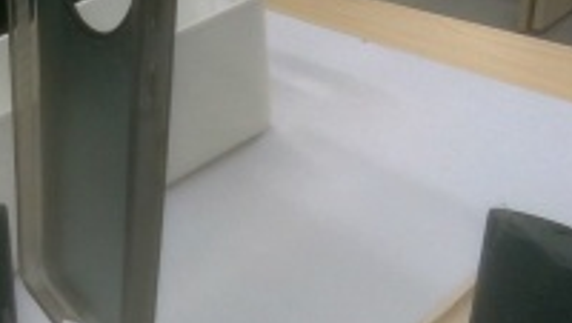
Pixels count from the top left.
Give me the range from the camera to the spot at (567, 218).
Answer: 323 mm
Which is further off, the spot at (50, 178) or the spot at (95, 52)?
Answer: the spot at (50, 178)
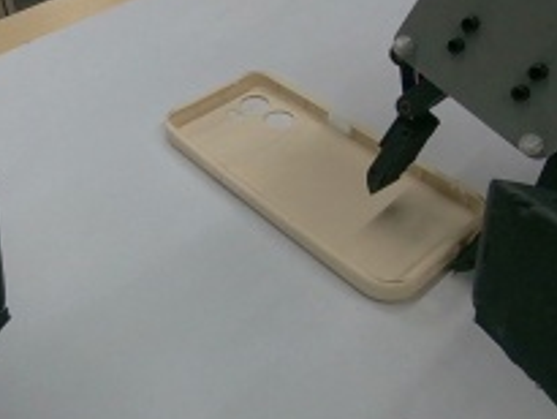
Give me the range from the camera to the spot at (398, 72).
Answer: 397 mm
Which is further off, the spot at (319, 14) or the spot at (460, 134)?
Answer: the spot at (319, 14)
